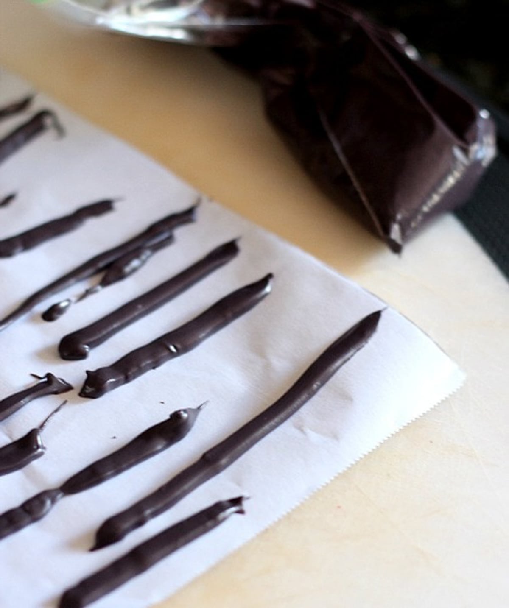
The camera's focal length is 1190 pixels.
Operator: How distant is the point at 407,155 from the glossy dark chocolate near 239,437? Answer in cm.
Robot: 11.3 cm
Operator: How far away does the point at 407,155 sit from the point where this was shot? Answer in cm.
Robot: 37.1 cm
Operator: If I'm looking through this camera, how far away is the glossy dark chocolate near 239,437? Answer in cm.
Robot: 31.2 cm
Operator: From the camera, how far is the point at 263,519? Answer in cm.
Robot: 29.8 cm
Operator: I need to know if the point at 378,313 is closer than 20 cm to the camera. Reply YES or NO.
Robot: NO
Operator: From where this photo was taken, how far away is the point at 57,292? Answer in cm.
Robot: 35.4 cm
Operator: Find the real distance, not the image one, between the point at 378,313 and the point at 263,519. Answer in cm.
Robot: 7.2 cm
